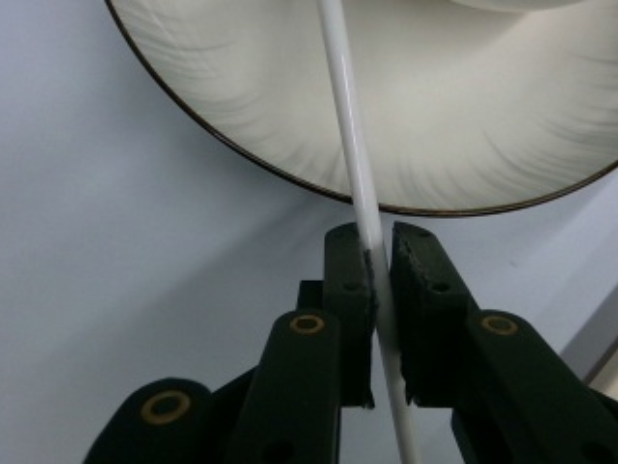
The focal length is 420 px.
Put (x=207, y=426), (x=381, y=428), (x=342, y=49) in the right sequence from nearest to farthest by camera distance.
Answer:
1. (x=207, y=426)
2. (x=342, y=49)
3. (x=381, y=428)

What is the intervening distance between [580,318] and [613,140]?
0.058 meters

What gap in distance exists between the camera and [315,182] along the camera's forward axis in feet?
0.308

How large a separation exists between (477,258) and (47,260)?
13.3 centimetres

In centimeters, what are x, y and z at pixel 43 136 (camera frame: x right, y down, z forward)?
(-8.1, -2.9, 13.5)

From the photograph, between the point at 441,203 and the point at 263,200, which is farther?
the point at 263,200

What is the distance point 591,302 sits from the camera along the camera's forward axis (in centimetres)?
13.2

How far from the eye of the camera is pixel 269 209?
13.4cm

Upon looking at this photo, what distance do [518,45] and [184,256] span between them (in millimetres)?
131

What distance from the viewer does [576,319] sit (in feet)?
0.429

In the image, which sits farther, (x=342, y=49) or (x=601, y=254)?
(x=601, y=254)

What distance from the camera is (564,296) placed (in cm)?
13.2

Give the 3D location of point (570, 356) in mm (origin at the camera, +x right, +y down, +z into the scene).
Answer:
(85, 40, 129)

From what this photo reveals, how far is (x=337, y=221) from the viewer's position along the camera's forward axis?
0.134 meters

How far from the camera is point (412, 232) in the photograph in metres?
0.097

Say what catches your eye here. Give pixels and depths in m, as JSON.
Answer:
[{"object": "thin white chopstick", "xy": [362, 194], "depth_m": 0.089}, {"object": "white plate", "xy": [472, 107], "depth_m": 0.134}]

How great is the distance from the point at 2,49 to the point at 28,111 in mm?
22

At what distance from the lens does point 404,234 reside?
0.309ft
